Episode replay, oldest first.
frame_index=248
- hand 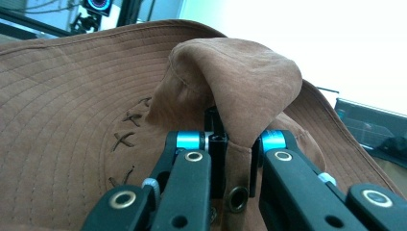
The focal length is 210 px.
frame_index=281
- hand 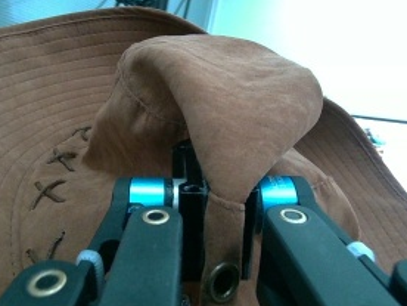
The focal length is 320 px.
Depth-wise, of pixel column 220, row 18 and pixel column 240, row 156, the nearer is pixel column 240, row 156.
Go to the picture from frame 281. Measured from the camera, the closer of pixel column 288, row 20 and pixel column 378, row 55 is pixel column 378, row 55.
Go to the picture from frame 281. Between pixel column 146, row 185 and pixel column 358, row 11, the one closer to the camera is pixel column 146, row 185.
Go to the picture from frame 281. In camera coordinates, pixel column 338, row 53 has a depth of 269 centimeters.
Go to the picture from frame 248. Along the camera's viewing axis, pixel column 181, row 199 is 5 centimeters out.
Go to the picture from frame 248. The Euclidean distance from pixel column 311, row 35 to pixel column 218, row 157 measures 247 centimeters.
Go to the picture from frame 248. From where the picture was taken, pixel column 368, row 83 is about 178 centimeters away.
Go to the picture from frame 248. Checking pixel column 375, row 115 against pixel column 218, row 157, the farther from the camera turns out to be pixel column 375, row 115.
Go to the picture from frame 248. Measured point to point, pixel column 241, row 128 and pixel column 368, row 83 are 222 centimeters apart.
